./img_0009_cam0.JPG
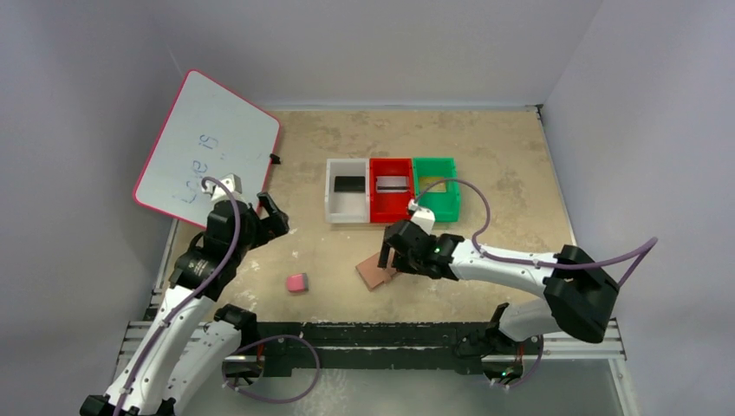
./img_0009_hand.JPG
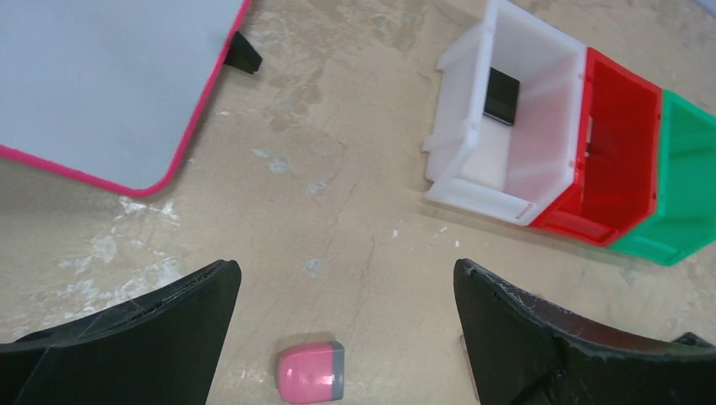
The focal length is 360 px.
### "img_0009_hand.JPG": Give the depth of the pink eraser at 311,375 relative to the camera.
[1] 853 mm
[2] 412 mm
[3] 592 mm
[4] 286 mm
4

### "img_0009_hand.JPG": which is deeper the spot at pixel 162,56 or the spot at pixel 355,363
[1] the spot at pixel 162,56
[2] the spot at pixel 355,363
2

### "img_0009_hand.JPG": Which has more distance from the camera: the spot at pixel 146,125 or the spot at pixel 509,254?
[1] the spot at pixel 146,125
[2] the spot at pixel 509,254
2

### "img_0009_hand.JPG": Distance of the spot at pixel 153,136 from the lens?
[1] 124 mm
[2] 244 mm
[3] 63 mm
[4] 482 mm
2

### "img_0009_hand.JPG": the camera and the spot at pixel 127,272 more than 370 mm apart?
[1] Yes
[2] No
2

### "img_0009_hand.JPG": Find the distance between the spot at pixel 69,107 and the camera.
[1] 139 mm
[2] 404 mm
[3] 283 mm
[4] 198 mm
4

